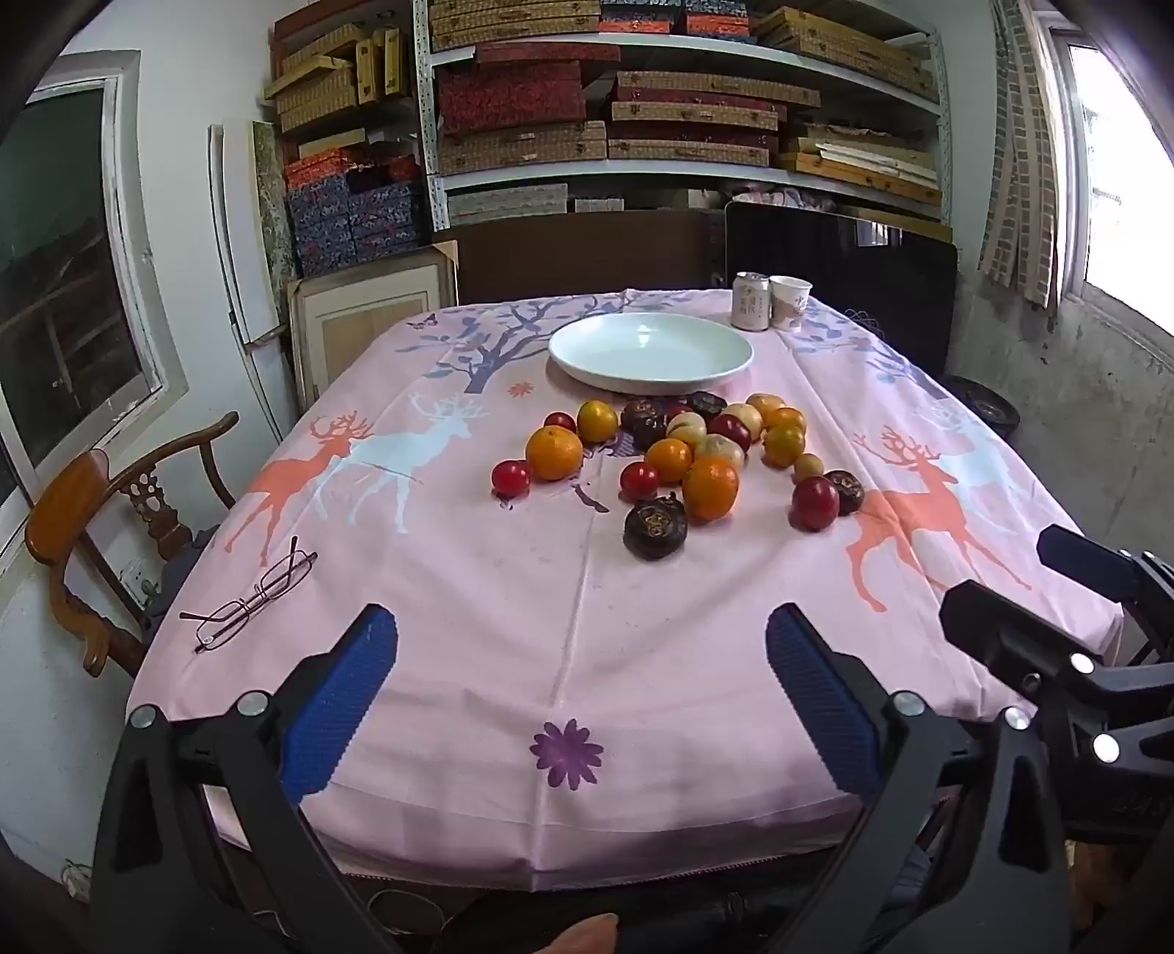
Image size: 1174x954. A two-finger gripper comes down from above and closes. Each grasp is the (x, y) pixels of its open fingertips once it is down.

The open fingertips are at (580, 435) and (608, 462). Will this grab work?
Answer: No

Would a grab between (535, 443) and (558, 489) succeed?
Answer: Yes

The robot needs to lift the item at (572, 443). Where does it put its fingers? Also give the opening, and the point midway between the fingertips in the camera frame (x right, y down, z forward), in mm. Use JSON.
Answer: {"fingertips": [[484, 479], [588, 454]], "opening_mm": 90, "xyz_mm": [-35, -14, 374]}

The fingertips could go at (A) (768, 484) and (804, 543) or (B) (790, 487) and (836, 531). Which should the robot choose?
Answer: B

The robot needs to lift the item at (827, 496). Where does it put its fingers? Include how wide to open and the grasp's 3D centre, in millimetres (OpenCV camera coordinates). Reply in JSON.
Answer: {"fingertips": [[779, 495], [848, 522]], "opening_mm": 59, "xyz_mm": [176, 19, 306]}

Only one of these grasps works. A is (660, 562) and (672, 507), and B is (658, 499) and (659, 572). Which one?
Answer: B

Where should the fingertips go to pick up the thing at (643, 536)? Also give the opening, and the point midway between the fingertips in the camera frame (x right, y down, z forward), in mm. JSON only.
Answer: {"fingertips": [[610, 530], [700, 537]], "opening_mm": 63, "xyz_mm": [52, 35, 308]}

